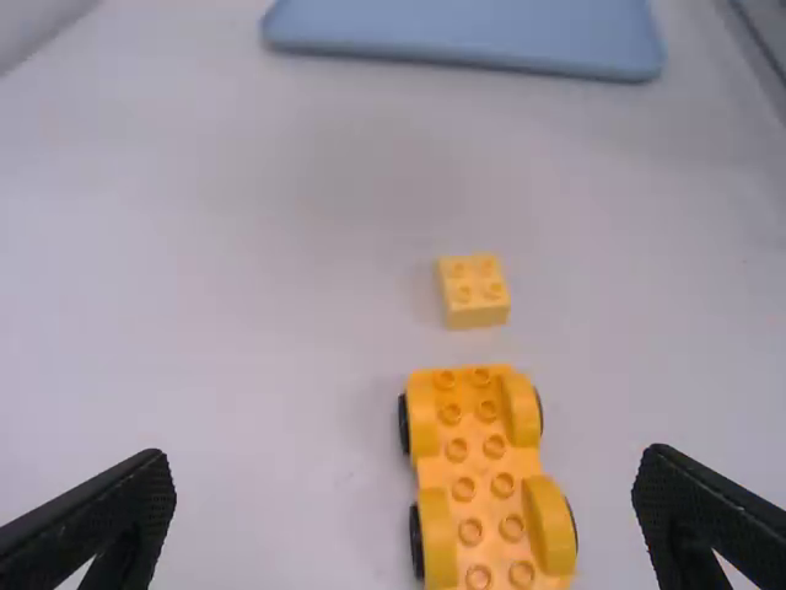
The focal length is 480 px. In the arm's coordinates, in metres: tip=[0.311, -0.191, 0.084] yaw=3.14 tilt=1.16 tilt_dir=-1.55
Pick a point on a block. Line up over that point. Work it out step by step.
Block: at (475, 298)
Spot straight below the gripper: (419, 571)
Error right in the picture ≈ 0.032 m
Error up in the picture ≈ 0.127 m
Picture right, in the arm's axes = (cos(yaw), sin(yaw)) = (cos(3.14), sin(3.14)) = (-1.000, 0.002)
Picture up, in the arm's axes = (-sin(yaw), cos(yaw)) = (-0.002, -1.000)
Move = error right * picture right + error up * picture up = 0.032 * (-1.000, 0.002) + 0.127 * (-0.002, -1.000) = (-0.032, -0.127) m
New position = tip + move = (0.311, -0.191) + (-0.032, -0.127) = (0.279, -0.318) m
Distance to move = sqrt((-0.032)^2 + (-0.127)^2) = 0.131 m
Already lined up (within 0.02 m)? 0.131 >= 0.02, so no
